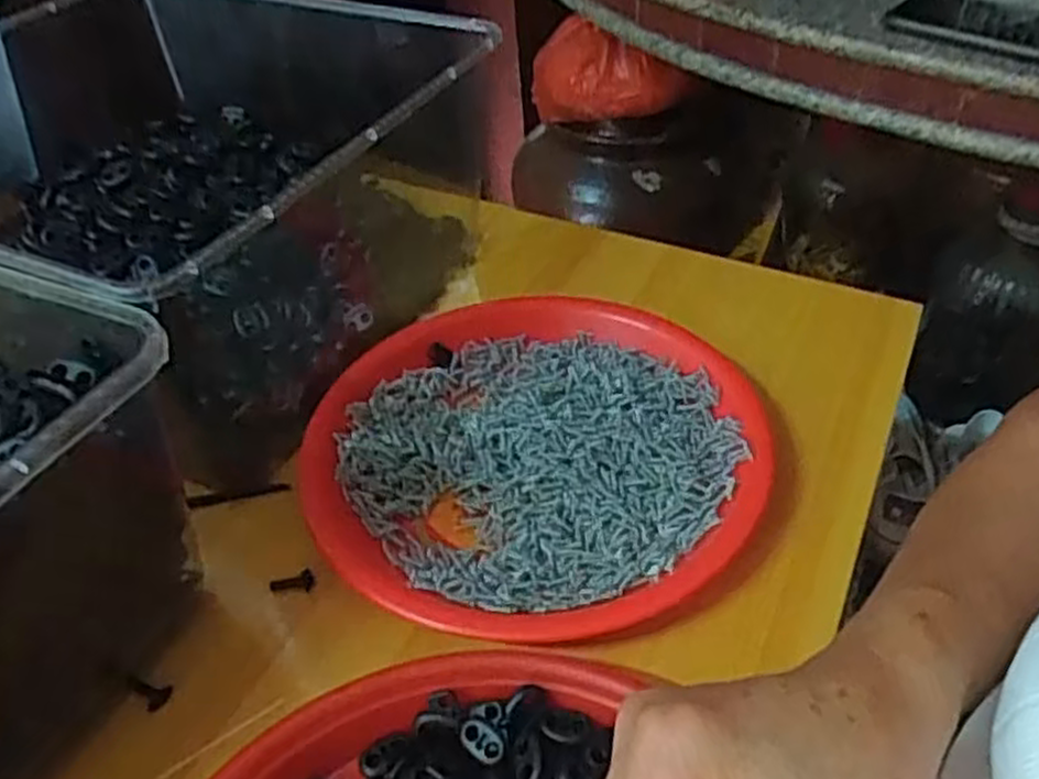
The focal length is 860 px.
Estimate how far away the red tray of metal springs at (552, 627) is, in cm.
43.4
